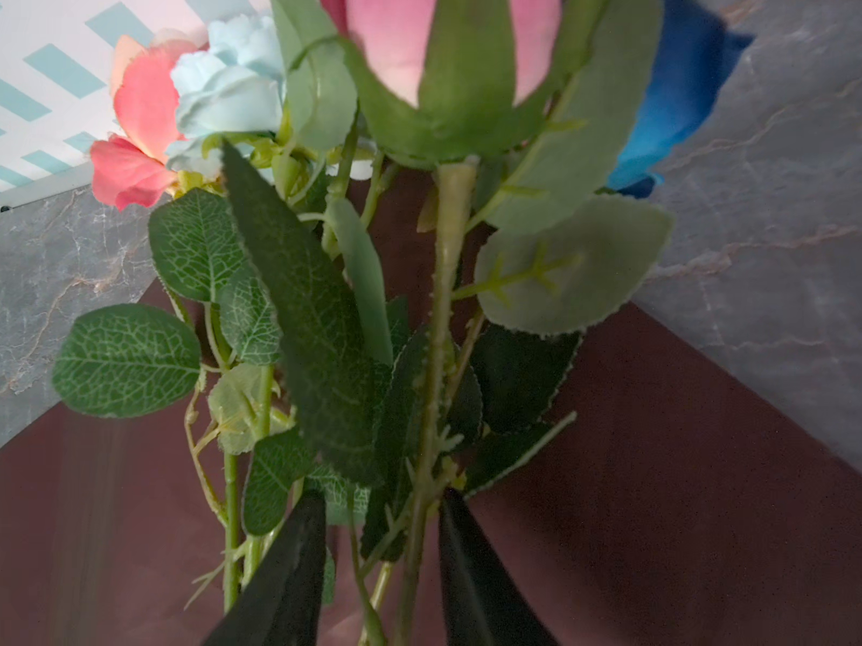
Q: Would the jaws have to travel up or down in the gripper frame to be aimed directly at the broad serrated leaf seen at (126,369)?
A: Up.
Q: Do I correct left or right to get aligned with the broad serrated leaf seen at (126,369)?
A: Left.
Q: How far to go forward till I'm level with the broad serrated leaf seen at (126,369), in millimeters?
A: Approximately 22 millimeters.
